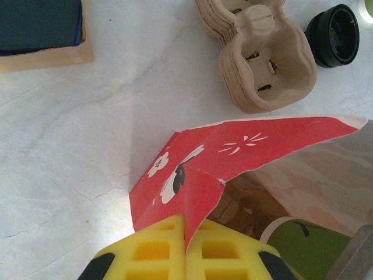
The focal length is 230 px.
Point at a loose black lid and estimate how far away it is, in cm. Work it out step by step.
Location: (333, 34)
Edge pixels: (324, 11), (345, 65)
Size in pixels = sqrt((345 - 324)^2 + (65 - 11)^2) = 58 px
Actual size ≈ 8.8 cm
Distance from the camera = focal length * actual size / size in pixels = 230 * 8.8 / 58 = 34.9 cm
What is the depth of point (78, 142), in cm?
29.9
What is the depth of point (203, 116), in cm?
34.1
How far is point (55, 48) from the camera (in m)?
0.242
